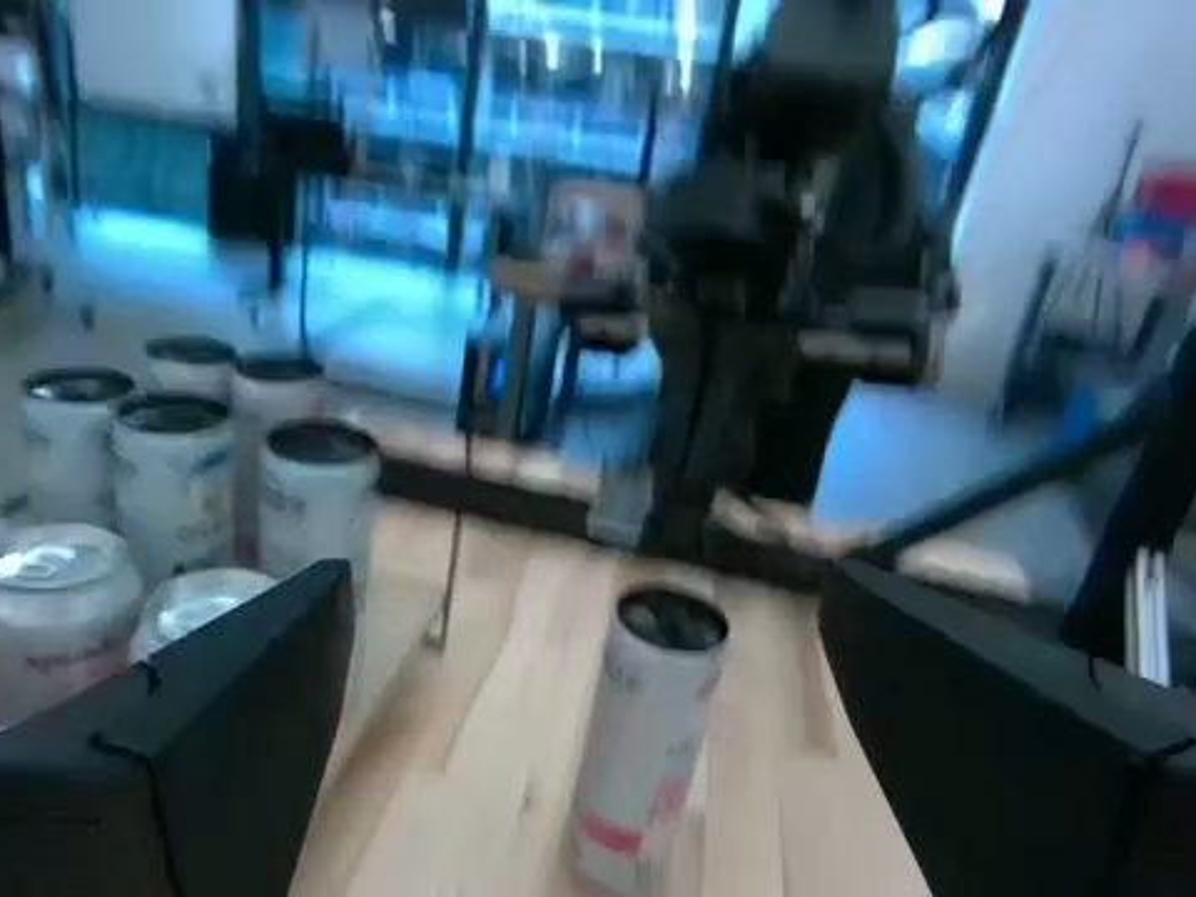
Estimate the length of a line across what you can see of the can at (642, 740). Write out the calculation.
True size: about 5.3 cm
Endpoints: (589, 728), (698, 754)
Size in pixels = sqrt((698 - 589)^2 + (754 - 728)^2) = 112 px
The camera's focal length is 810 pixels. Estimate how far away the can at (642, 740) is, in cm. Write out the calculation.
Depth = focal length * true size / size in pixels = 810 * 5.3 / 112 = 38.3 cm
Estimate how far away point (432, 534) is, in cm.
73.8
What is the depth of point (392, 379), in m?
3.66
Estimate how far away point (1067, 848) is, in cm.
6.5
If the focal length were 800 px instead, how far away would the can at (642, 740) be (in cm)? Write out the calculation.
Depth = focal length * true size / size in pixels = 800 * 5.3 / 112 = 37.9 cm
